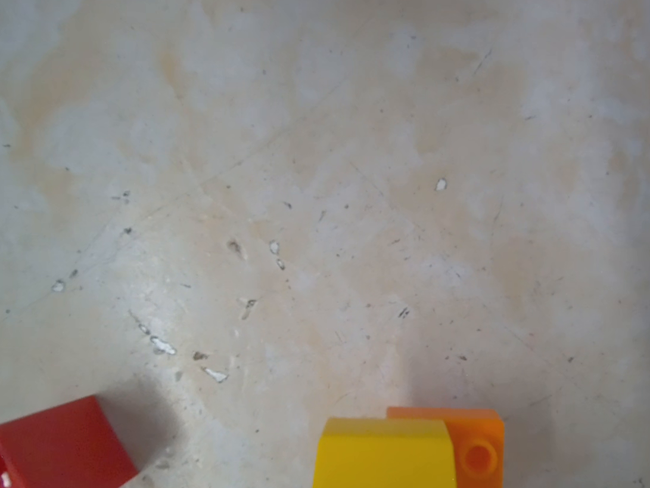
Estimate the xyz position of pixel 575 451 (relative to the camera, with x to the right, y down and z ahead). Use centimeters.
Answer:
(8.7, 6.8, 12.3)

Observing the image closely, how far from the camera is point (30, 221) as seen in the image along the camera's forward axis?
16.3cm

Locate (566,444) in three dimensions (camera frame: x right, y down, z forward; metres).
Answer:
(0.084, 0.065, 0.124)

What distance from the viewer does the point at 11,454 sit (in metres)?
0.117

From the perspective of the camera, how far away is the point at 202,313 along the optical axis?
15.0 centimetres

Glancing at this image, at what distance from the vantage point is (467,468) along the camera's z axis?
9.4 centimetres

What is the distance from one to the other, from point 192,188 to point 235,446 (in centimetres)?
8.7

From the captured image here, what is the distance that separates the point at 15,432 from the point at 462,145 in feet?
0.517

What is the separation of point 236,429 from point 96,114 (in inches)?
4.58

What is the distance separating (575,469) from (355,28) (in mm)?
165

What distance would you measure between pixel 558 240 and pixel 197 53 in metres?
0.143

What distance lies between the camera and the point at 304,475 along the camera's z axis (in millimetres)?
138

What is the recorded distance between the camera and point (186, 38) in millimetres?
160

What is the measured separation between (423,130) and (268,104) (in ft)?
0.184

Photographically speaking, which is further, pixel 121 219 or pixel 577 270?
pixel 121 219

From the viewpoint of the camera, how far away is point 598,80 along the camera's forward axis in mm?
134

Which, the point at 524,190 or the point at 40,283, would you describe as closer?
the point at 524,190

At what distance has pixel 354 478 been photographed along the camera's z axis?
0.083 m

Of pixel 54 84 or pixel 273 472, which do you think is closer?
pixel 273 472

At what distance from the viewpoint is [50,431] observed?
13.1 centimetres

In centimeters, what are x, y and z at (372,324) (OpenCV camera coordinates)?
(1.7, 2.7, 13.9)
